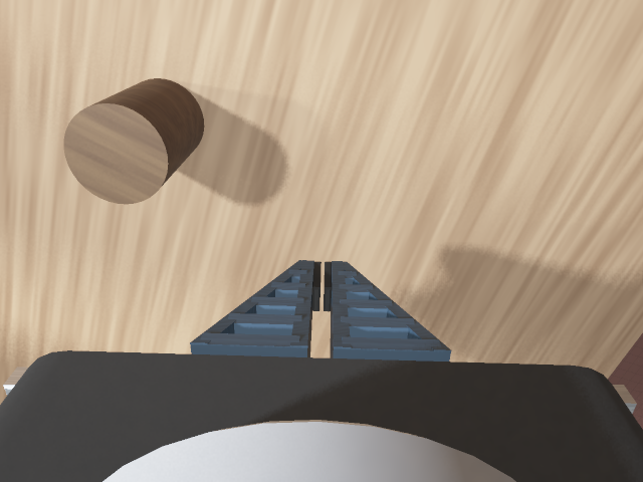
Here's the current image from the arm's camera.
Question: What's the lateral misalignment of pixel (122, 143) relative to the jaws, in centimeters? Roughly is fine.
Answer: left: 6 centimetres

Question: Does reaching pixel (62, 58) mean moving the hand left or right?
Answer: left

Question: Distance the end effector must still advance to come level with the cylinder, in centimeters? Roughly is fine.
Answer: 3 centimetres

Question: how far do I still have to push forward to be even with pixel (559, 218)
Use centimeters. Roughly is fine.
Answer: 7 centimetres

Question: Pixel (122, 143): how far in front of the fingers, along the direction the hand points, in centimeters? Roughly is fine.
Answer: 3 centimetres

